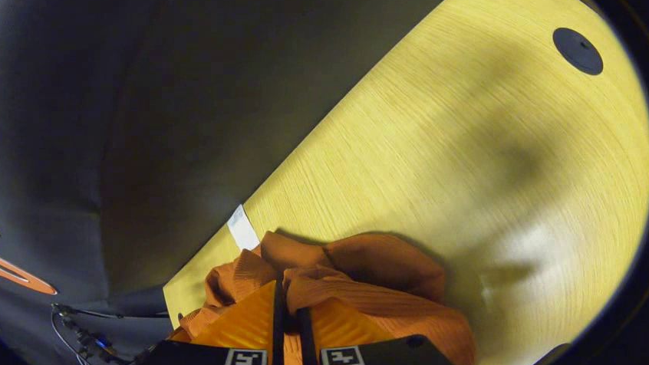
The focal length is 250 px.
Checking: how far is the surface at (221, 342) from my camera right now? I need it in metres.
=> Close to 0.068 metres.
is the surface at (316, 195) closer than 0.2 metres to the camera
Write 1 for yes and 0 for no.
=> 0
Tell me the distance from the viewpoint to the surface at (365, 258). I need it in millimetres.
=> That's 203 millimetres.
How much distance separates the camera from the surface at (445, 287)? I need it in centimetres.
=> About 17.2 centimetres from the camera.
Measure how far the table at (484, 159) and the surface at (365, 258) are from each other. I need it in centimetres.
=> 13.8 centimetres
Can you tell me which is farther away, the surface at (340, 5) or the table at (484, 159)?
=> The table at (484, 159) is the more distant one.
